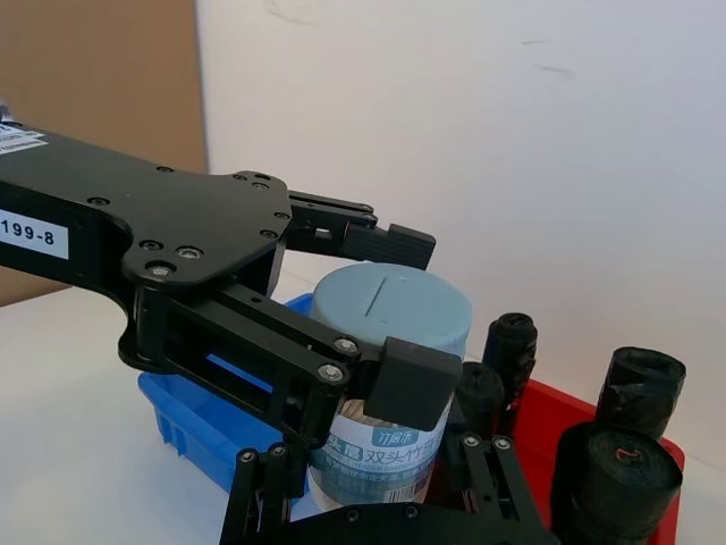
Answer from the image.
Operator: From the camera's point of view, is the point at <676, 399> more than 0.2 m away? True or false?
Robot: true
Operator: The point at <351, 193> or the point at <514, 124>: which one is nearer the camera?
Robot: The point at <514, 124> sits closer.
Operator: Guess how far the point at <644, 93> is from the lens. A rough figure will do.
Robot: It's 0.39 m away.
